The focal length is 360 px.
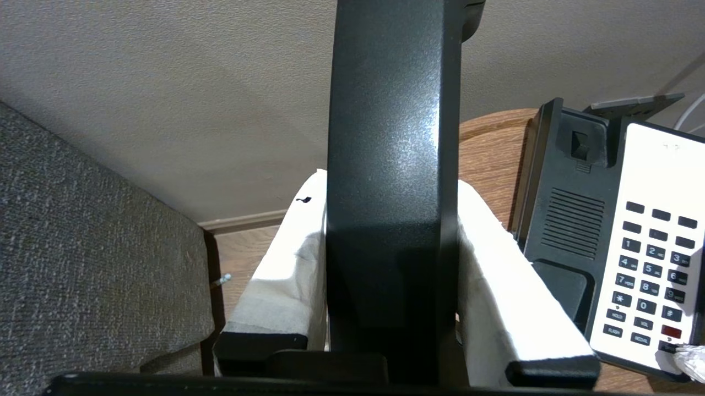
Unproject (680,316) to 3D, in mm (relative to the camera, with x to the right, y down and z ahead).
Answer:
(262, 88, 285)

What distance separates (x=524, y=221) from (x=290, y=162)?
41.3 centimetres

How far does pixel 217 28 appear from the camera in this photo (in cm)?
32.0

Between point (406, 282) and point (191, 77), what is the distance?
1.219ft

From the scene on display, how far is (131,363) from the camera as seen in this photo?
1.498 feet

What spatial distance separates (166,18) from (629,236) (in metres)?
0.430

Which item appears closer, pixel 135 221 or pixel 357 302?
pixel 357 302

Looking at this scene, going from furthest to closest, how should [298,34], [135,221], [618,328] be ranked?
1. [135,221]
2. [298,34]
3. [618,328]

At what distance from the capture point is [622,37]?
0.428 meters

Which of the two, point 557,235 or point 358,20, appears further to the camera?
point 557,235

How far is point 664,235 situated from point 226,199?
682 mm

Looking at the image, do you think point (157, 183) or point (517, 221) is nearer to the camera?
point (517, 221)

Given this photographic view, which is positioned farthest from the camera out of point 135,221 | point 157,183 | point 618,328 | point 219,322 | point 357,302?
point 219,322

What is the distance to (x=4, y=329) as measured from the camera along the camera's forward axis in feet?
0.957

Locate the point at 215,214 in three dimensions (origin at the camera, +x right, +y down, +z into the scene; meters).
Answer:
(-0.317, 0.017, 0.814)

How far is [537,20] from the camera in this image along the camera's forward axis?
1.230 ft

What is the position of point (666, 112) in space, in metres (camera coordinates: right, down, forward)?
(0.589, -0.179, 0.667)

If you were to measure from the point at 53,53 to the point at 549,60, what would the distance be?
536mm

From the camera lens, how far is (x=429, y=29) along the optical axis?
0.088 meters

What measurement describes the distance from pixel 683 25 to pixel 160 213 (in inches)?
30.95

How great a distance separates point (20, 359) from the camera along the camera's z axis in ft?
0.986

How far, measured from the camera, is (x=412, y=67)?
0.293 ft

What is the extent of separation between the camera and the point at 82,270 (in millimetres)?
394
